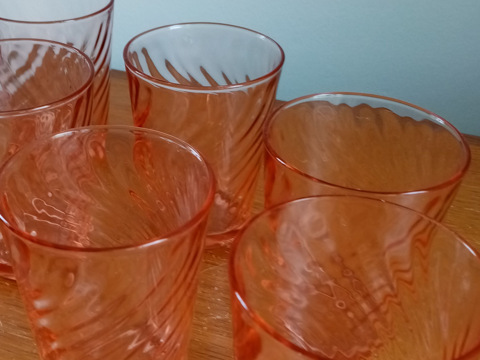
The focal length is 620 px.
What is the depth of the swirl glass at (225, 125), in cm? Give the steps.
Opposite edges: (207, 22), (207, 244)
Real span ~ 11.6 cm
Span in the image = 244 - 22 = 222 px
Depth = focal length * real span / span in the image = 620 * 11.6 / 222 = 32.4 cm
